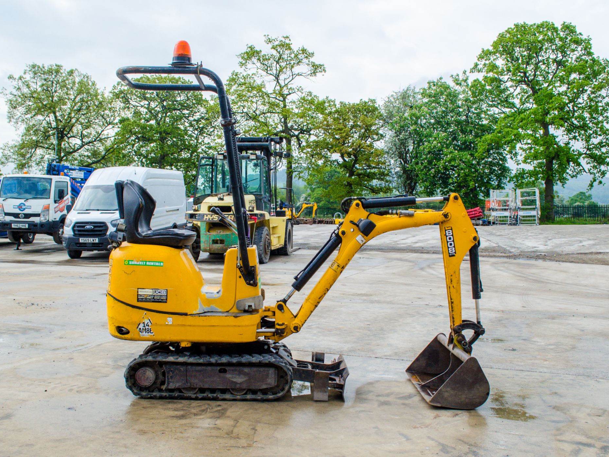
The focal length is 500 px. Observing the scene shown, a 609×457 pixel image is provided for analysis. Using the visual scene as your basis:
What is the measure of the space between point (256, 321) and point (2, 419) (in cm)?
199

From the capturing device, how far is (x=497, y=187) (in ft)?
128

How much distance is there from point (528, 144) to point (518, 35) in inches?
293

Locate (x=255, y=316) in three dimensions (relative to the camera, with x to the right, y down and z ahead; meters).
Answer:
(-0.41, 0.73, 4.18)

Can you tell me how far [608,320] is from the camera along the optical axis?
23.4 feet

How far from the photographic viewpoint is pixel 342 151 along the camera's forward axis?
4018 centimetres

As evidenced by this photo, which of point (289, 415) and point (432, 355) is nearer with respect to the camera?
point (289, 415)

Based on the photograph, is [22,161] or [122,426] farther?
[22,161]

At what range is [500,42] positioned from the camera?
35314 millimetres

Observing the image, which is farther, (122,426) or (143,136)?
(143,136)

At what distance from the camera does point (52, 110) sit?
39117mm

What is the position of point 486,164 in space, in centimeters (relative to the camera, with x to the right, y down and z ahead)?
(1379, -487, 3825)

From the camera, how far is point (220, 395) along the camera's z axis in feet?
13.5

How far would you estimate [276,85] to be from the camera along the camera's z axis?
39268 mm

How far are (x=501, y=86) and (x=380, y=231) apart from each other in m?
36.1

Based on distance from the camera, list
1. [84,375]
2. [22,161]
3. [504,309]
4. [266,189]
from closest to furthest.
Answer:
[84,375] < [504,309] < [266,189] < [22,161]

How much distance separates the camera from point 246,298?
4.20m

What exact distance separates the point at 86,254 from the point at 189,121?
2676 centimetres

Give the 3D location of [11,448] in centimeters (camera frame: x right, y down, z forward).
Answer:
(-189, 141, 324)

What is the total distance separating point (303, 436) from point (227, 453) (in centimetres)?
56

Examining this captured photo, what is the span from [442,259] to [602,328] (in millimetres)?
8105

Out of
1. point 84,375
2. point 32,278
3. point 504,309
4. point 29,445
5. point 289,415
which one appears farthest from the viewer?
point 32,278

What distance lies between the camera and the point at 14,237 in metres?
17.8
